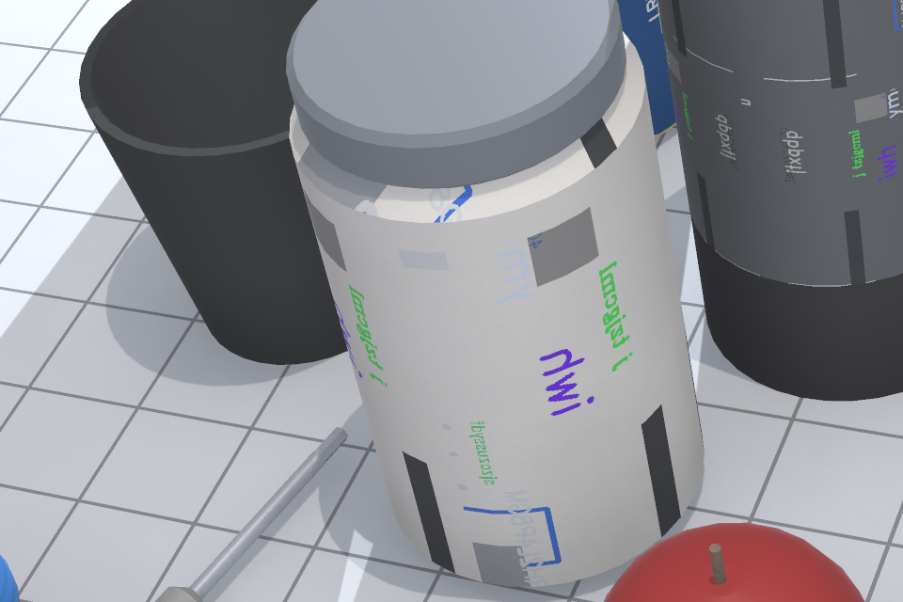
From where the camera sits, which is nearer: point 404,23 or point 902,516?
point 404,23

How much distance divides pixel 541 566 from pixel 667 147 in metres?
0.169

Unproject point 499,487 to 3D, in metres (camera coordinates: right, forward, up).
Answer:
(0.011, 0.622, -0.043)

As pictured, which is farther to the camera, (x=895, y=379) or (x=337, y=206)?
(x=895, y=379)

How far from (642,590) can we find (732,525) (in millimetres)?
26

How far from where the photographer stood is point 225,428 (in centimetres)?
71.2

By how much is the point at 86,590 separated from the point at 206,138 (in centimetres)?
13.5

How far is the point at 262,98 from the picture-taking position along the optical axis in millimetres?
740

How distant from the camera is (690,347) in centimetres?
70.3

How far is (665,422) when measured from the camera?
24.84 inches

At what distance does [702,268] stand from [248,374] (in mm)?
128

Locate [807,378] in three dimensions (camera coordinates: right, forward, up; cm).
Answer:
(9.0, 67.7, -2.0)

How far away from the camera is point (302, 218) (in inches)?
26.82

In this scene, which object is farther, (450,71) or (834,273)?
(834,273)

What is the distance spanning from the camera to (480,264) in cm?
57.4

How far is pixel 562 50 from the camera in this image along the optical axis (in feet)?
1.867

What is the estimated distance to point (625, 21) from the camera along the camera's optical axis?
73.1 cm
